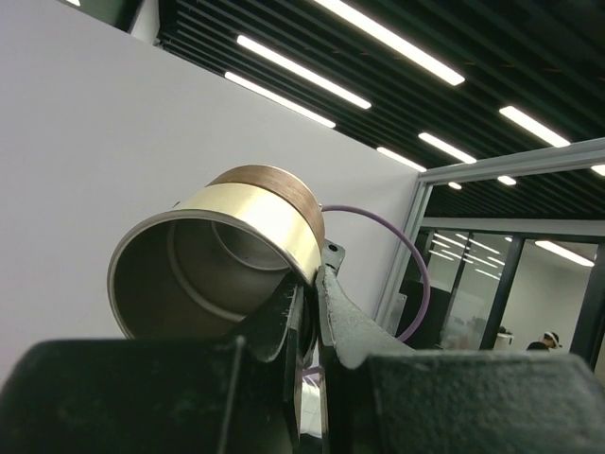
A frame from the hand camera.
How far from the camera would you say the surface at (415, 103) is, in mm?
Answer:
2748 mm
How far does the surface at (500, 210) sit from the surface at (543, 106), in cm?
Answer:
224.6 cm
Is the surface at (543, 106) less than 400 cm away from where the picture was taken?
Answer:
yep
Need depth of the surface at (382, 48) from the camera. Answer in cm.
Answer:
225.9 cm
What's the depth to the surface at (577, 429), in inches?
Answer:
1.1 in
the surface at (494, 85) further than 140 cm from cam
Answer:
yep
